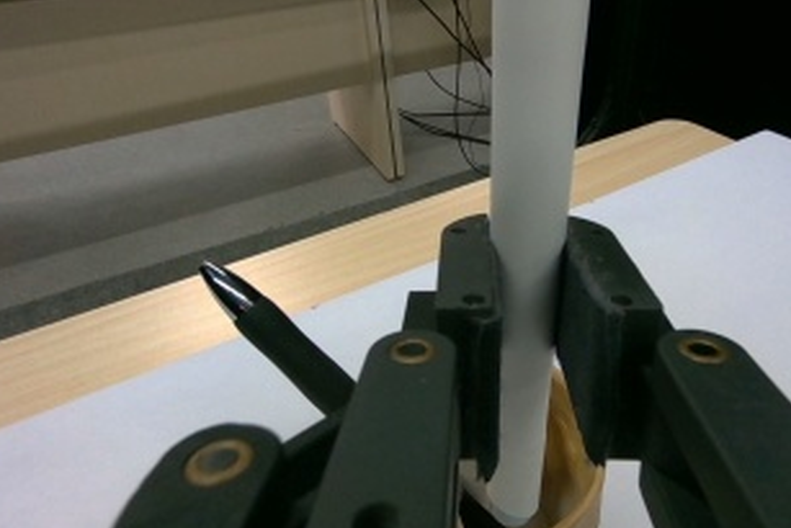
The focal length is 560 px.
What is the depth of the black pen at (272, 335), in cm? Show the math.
Actual size ~ 1.0 cm
Edge pixels: (260, 349), (289, 319)
Apparent size = sqrt((289 - 260)**2 + (349 - 319)**2) = 42 px
Distance from the camera = focal length * actual size / apparent size = 560 * 1.0 / 42 = 13.3 cm
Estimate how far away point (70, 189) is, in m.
1.881
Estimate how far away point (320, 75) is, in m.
1.545
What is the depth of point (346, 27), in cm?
151.0
